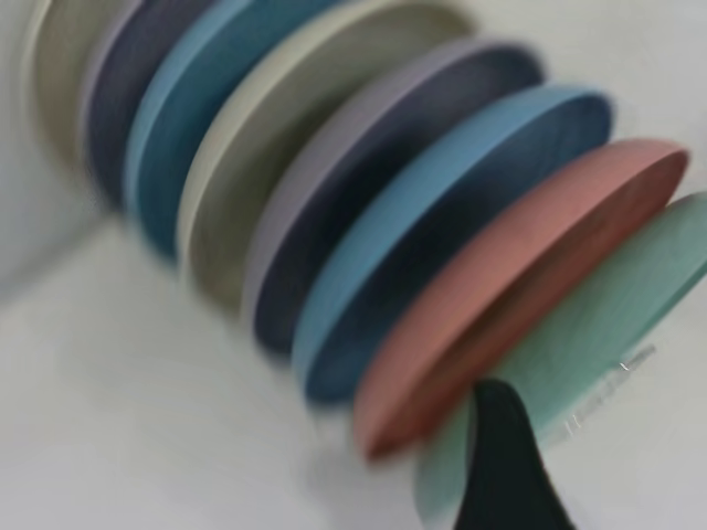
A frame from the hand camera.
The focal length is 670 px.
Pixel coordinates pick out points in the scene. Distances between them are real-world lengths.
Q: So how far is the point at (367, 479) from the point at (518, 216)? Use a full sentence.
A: A straight line from the point at (367, 479) to the point at (518, 216) would be 0.223m long.
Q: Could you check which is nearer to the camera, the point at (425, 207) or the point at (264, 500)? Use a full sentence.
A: Of the point at (425, 207) and the point at (264, 500), nearest the camera position is the point at (425, 207).
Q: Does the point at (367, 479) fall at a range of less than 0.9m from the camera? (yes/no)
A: yes
